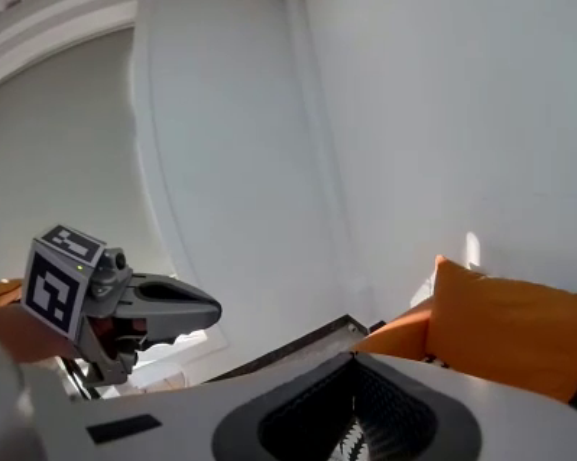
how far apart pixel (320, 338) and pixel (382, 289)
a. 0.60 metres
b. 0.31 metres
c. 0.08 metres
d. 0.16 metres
a
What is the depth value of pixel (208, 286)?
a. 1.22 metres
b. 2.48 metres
a
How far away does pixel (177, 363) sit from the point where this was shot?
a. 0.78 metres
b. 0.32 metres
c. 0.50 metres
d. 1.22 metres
d
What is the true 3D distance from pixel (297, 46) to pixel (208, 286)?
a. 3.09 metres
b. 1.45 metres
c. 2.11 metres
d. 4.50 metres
b
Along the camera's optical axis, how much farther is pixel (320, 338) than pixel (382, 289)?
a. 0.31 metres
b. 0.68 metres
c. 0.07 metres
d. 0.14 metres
a
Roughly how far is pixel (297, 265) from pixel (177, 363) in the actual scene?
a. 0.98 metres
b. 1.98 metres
a
